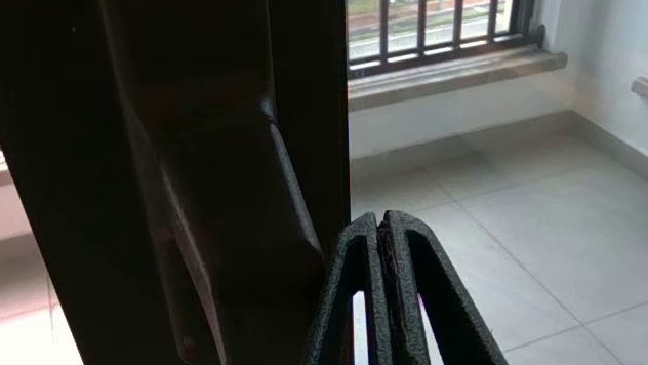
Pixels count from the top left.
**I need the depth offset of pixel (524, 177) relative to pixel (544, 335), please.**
1.7 ft

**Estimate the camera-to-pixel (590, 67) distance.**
6.9 ft

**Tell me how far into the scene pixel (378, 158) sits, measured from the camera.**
6.7 ft

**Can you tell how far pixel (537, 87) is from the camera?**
7.0 ft

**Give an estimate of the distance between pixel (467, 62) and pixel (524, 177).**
1.3 ft

